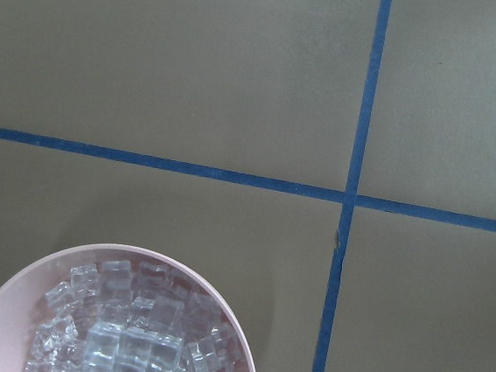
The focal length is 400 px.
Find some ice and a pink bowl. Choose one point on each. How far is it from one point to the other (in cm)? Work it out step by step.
Ice: at (61, 301), depth ~ 30.9 cm
Pink bowl: at (18, 310), depth ~ 29.5 cm
Difference across the image ~ 2.4 cm
Depth difference = 30.9 - 29.5 = 1.4 cm
Distance = sqrt(difference across the image**2 + depth difference**2) = sqrt(2.4**2 + 1.4**2) = 2.8 cm
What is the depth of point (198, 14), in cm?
37.8
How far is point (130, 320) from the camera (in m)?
0.306
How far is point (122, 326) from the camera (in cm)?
30.5
